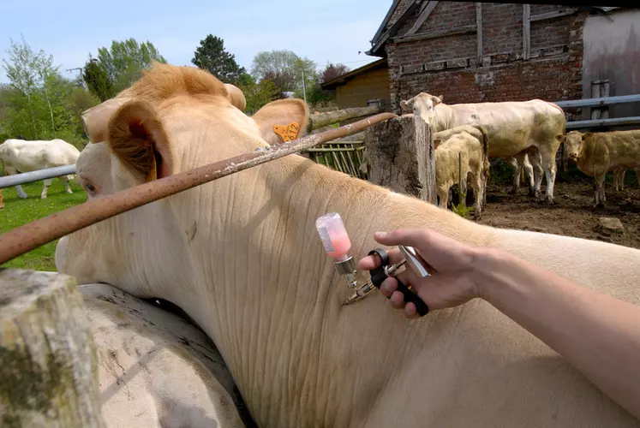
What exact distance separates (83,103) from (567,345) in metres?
37.8

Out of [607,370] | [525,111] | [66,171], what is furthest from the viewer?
[525,111]

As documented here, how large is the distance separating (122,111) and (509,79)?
13.5 metres

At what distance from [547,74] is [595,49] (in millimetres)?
1249

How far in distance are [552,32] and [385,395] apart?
1361 centimetres

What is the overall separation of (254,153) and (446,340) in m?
0.74

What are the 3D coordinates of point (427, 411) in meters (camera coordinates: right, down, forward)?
(0.27, 0.50, 1.10)

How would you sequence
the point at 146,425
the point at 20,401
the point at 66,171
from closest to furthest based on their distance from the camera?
the point at 20,401 → the point at 146,425 → the point at 66,171

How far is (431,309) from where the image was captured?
1115 mm

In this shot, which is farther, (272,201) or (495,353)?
(272,201)

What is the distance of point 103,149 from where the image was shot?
5.64 ft

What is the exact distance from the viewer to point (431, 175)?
3.34 metres

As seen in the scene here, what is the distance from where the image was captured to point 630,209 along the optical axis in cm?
851

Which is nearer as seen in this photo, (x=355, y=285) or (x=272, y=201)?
(x=355, y=285)

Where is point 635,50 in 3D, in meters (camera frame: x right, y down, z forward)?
(8.31, -4.32, 11.36)

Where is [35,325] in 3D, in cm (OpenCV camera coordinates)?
(-33, 13, 50)

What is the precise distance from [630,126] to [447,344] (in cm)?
1348

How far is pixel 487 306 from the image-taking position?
1114 millimetres

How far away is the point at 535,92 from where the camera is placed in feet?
40.8

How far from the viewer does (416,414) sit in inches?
44.1

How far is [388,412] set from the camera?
1.19m

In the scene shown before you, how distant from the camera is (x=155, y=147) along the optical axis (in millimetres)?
1429

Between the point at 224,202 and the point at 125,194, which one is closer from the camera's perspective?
the point at 125,194
